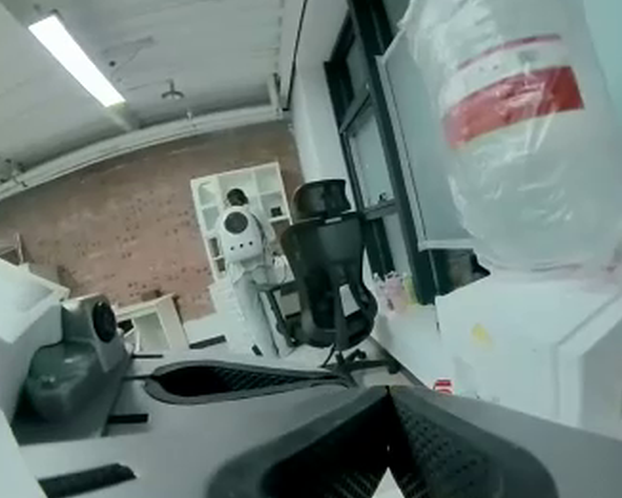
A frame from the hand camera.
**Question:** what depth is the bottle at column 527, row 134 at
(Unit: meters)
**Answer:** It's 0.25 meters away.

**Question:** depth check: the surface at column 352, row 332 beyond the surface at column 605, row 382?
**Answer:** Yes.

